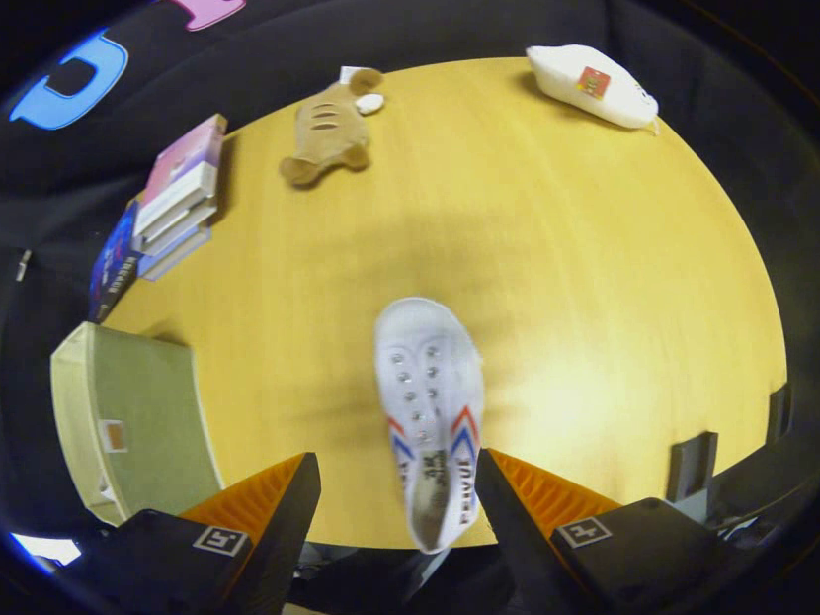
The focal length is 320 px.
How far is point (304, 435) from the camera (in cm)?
32.4
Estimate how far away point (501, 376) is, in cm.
27.2
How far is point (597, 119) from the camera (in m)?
0.28
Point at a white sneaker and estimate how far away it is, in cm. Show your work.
Position in the image: (430, 379)
Opposite edges: (390, 431), (483, 413)
Apparent size = √((483 - 390)² + (431 - 413)²) = 95 px
Real size ≈ 7.4 cm
Distance = focal length × real size / apparent size = 320 × 7.4 / 95 = 24.9 cm
